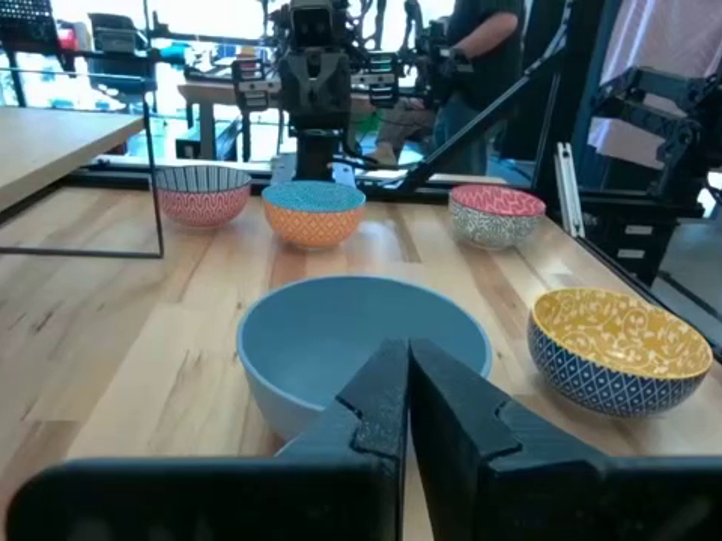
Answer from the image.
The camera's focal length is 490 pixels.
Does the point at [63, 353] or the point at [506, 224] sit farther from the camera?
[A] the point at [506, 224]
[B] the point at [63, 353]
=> [A] the point at [506, 224]
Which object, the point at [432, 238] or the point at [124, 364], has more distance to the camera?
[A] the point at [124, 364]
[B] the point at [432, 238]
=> [B] the point at [432, 238]
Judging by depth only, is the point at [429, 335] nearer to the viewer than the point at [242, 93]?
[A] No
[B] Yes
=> [B] Yes
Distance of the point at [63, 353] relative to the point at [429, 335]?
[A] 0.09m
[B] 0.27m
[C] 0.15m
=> [B] 0.27m
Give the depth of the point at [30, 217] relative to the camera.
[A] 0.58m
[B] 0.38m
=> [A] 0.58m
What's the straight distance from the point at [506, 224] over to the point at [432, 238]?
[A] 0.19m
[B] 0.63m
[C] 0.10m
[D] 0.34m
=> [C] 0.10m
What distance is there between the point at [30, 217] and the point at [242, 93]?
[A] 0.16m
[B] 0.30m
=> [B] 0.30m
